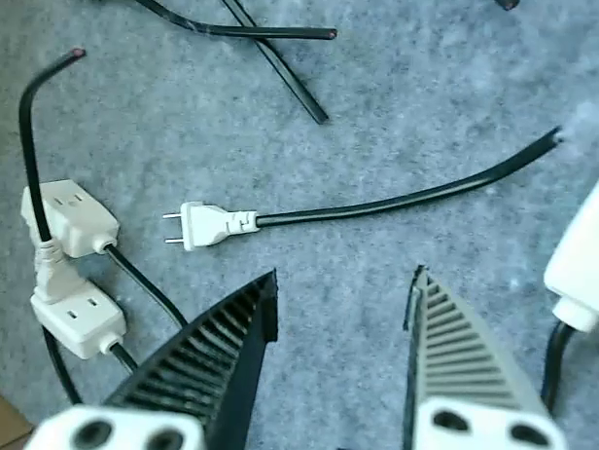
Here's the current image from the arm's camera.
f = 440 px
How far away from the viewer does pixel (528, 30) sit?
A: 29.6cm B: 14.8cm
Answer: B
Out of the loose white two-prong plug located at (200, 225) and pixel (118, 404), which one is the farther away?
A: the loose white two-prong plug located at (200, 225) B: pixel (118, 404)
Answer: A
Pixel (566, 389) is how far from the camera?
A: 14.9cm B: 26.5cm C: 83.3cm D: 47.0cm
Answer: A
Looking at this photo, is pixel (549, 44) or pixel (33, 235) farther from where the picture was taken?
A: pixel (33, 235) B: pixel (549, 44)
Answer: A
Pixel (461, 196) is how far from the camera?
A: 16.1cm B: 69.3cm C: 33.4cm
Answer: A
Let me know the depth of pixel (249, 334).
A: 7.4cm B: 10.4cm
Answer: B
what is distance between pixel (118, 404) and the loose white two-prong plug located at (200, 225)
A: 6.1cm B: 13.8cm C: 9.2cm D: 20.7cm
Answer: B
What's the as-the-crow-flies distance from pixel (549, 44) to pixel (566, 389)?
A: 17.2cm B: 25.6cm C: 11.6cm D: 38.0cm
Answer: C
